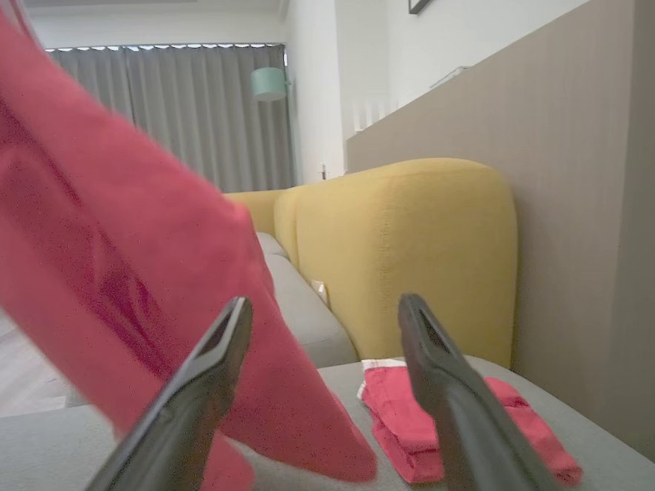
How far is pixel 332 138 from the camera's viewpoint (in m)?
2.203

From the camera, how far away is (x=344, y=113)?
1957mm

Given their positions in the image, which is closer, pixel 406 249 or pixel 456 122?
pixel 406 249

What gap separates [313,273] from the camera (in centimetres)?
132.7

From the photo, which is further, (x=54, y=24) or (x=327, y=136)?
(x=54, y=24)

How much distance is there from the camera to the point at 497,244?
0.694 metres

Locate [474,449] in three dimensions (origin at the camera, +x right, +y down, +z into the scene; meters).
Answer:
(0.026, 0.036, 0.060)

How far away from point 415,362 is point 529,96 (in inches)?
30.82

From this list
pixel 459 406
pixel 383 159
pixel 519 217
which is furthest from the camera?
pixel 383 159

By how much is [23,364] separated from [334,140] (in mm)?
1879

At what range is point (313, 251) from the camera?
130.7 cm

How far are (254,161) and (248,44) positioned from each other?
1.118 m

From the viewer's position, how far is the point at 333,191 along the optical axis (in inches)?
40.94

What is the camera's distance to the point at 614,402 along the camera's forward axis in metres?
0.578

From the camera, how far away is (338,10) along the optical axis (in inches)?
75.16

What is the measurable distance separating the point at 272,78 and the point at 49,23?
2095mm

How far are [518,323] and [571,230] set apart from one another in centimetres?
22.9

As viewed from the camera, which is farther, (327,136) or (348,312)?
(327,136)

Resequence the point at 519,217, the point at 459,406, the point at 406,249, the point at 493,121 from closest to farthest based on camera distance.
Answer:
the point at 459,406 < the point at 406,249 < the point at 519,217 < the point at 493,121

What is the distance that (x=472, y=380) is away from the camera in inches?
2.94

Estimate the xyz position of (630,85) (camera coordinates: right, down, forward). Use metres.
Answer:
(0.424, -0.224, 0.519)

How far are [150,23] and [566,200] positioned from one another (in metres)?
4.040

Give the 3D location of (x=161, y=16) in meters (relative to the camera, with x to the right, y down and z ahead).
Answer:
(-1.556, -2.139, 3.495)
